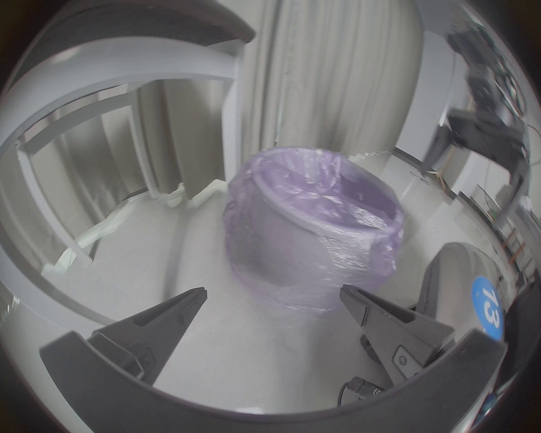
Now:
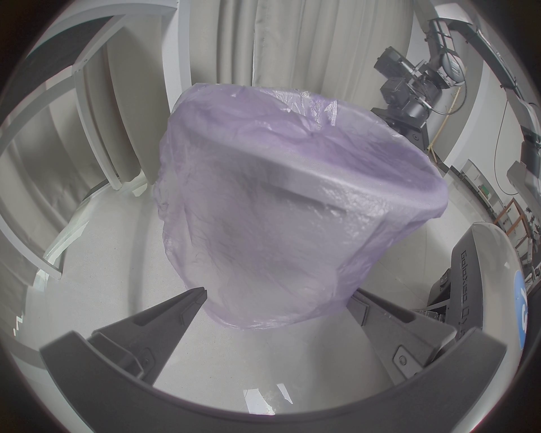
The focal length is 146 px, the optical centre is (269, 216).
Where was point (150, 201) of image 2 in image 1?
[187, 213]
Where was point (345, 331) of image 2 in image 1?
[339, 329]
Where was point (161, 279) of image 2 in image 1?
[195, 273]
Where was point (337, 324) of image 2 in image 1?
[332, 323]
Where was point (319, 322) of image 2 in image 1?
[317, 319]
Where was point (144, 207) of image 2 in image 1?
[182, 216]
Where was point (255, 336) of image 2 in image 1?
[266, 323]
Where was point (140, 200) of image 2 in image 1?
[178, 211]
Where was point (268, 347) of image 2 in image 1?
[276, 333]
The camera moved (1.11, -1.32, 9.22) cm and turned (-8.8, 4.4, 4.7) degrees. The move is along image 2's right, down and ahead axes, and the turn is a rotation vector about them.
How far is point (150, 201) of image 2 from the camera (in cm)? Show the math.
Same point in image 1: (187, 213)
Lens distortion: too large to triangulate
Depth by eye ≈ 32.1 cm
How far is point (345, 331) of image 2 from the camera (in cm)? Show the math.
Same point in image 1: (339, 329)
Lens distortion: too large to triangulate
Depth by eye ≈ 19.8 cm
